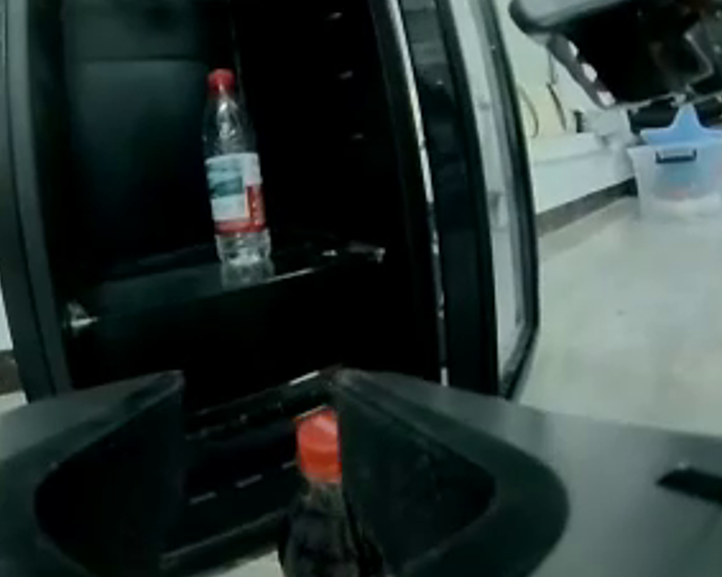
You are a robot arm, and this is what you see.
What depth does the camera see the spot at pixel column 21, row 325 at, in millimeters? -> Around 193 mm.
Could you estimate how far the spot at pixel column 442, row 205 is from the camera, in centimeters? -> Around 36.0 cm.
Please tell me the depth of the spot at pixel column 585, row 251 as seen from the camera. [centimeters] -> Around 129.5 cm.
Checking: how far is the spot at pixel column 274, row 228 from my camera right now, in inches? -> Around 21.7 in.
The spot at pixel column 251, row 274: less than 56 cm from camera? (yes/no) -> Yes.
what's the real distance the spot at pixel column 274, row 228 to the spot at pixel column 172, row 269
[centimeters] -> Around 17.1 cm.
